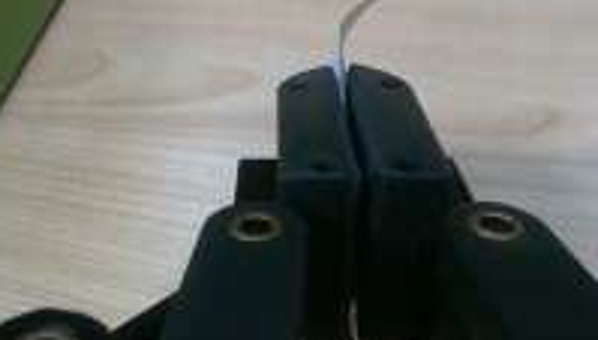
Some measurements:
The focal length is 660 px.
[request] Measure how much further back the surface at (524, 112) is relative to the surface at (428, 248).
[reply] around 9.1 cm
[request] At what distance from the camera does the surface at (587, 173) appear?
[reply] around 16.2 cm
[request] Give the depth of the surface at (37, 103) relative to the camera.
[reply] around 20.2 cm
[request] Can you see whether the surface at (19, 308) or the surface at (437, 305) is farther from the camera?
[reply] the surface at (19, 308)
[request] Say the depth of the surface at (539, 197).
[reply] around 16.1 cm
